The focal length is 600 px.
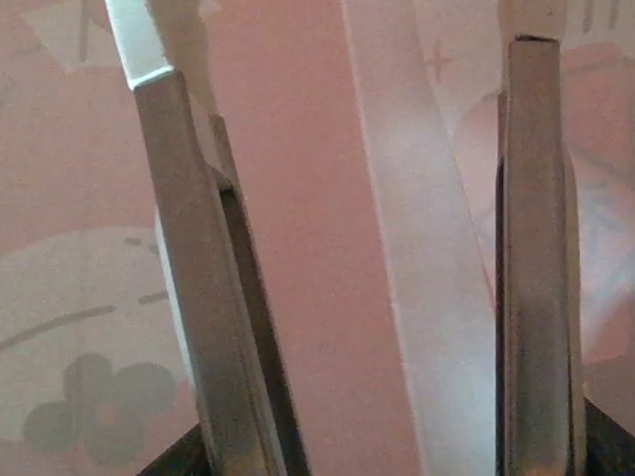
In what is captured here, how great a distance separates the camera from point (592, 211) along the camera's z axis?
0.529 feet

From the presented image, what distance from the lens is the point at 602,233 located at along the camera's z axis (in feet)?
0.529

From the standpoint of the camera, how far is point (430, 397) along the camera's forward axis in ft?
0.633

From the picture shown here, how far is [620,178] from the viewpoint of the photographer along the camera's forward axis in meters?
0.152

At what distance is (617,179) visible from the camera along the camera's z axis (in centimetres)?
15.3

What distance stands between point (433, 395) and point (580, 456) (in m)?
0.124

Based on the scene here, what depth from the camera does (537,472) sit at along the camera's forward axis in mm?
71

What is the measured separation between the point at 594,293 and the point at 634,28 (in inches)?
2.98

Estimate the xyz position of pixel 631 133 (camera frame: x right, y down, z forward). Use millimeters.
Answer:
(81, -27, 146)

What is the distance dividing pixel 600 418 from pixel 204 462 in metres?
0.051

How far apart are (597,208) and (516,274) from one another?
3.91 inches

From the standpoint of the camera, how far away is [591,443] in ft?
0.232

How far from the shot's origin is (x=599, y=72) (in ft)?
0.483

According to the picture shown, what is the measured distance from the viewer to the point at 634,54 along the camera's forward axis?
5.46 inches

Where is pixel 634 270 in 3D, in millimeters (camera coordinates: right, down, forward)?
(88, 9, 157)

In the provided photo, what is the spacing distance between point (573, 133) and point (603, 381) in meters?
0.078

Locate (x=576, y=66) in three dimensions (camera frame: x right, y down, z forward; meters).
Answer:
(0.069, -0.046, 0.151)
